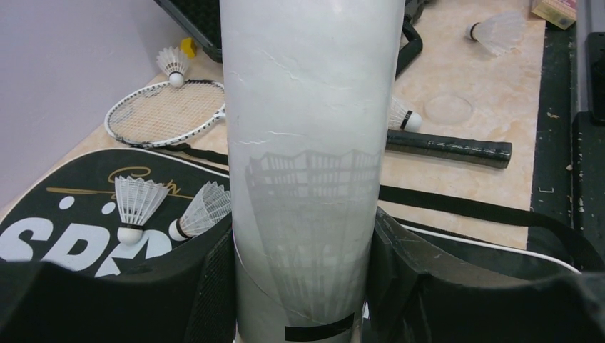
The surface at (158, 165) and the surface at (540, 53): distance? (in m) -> Approximately 0.602 m.
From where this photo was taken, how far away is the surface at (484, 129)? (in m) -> Approximately 0.397 m.
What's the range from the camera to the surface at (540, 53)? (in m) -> Approximately 0.467 m.
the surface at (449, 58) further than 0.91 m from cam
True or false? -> False.
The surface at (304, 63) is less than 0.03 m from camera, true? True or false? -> False.
